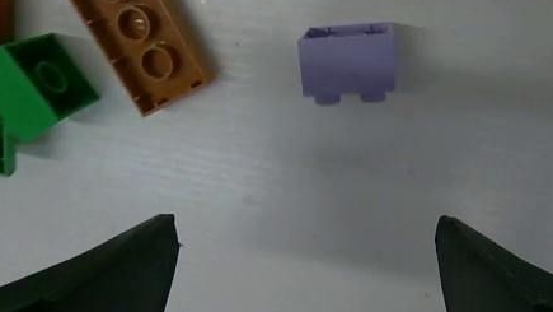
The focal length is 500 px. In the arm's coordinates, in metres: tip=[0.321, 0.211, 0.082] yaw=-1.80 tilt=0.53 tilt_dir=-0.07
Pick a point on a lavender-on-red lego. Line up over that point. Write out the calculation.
Lavender-on-red lego: at (351, 59)
Going straight down, the gripper lands at: (325, 157)
Gap right in the image ≈ 0.011 m
Gap up in the image ≈ 0.045 m
Image right, in the arm's axes = (cos(yaw), sin(yaw)) = (cos(-1.80), sin(-1.80)) = (-0.227, -0.974)
Image up, in the arm's axes = (-sin(yaw), cos(yaw)) = (0.974, -0.227)
Move = gap right * image right + gap up * image up = 0.011 * (-0.227, -0.974) + 0.045 * (0.974, -0.227) = (0.041, -0.021) m
Goal = tip + move = (0.321, 0.211) + (0.041, -0.021) = (0.362, 0.190) m
Distance to move = sqrt(0.041^2 + (-0.021)^2) = 0.046 m
Lined up before moving (within 0.02 m)? 0.046 >= 0.02, so no
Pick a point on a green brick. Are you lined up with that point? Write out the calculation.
Green brick: at (28, 79)
Going straight down, the gripper lands at: (325, 157)
Gap right in the image ≈ -0.102 m
Gap up in the image ≈ 0.037 m
Image right, in the arm's axes = (cos(yaw), sin(yaw)) = (cos(-1.80), sin(-1.80)) = (-0.227, -0.974)
Image up, in the arm's axes = (-sin(yaw), cos(yaw)) = (0.974, -0.227)
Move = gap right * image right + gap up * image up = -0.102 * (-0.227, -0.974) + 0.037 * (0.974, -0.227) = (0.059, 0.091) m
Goal = tip + move = (0.321, 0.211) + (0.059, 0.091) = (0.380, 0.302) m
Distance to move = sqrt(0.059^2 + 0.091^2) = 0.108 m
Lined up (within 0.02 m)? 0.108 >= 0.02, so no
